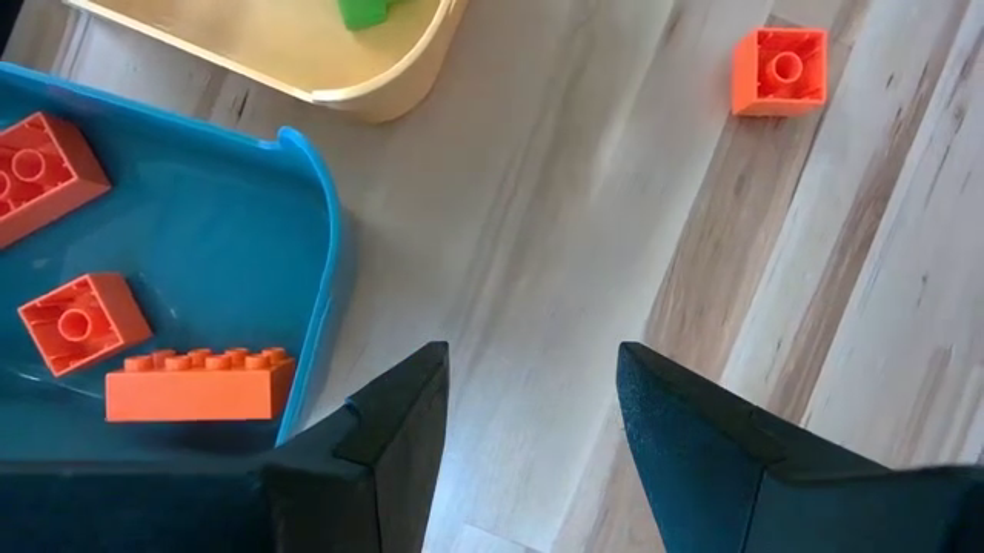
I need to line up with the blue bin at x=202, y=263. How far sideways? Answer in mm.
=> 144 mm left
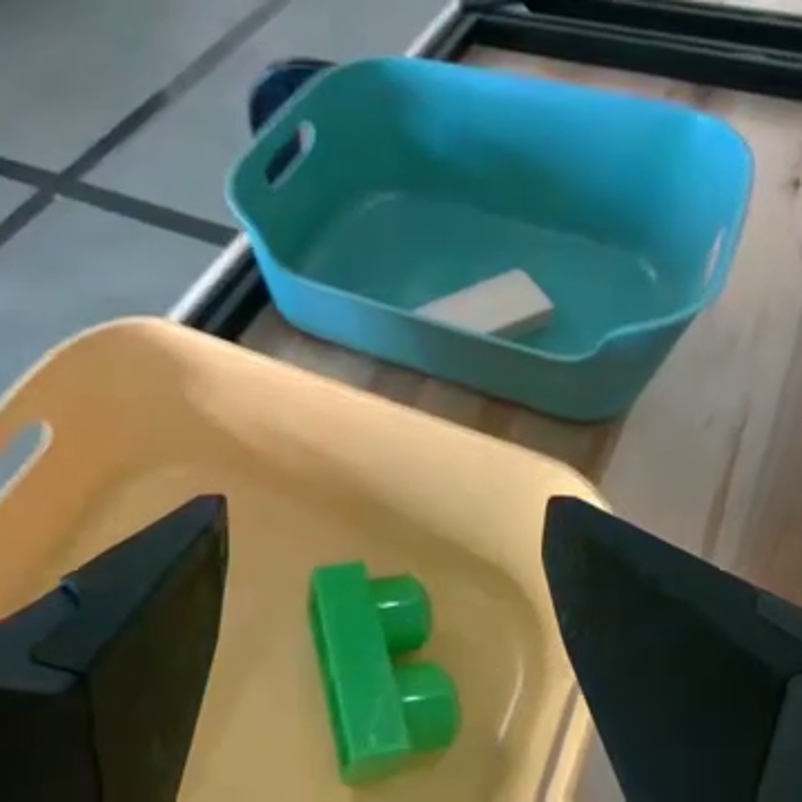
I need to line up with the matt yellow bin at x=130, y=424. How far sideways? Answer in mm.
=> 93 mm left
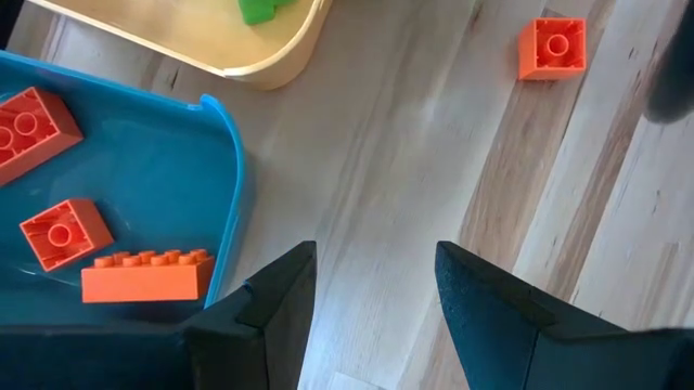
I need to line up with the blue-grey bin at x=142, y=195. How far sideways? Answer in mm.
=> 145 mm left
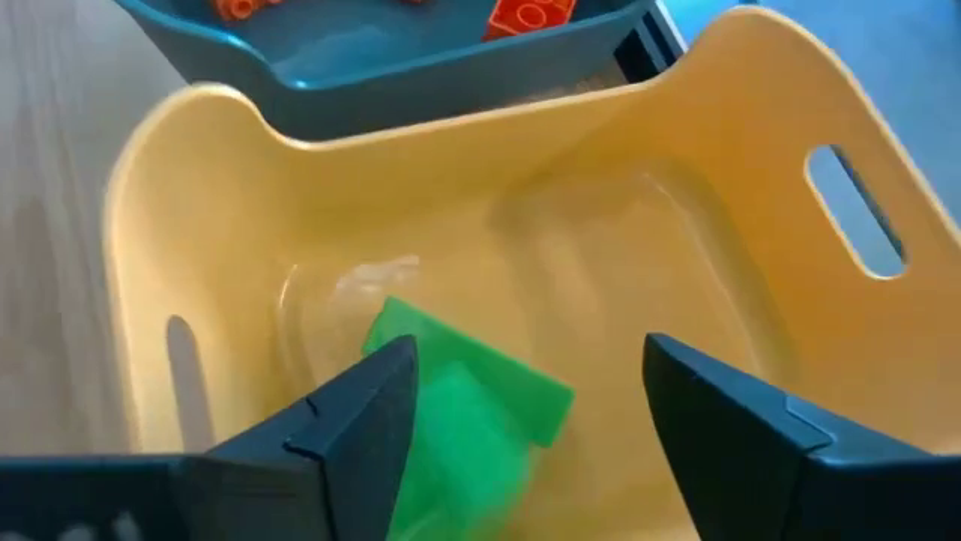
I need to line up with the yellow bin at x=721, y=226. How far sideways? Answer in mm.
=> 86 mm right
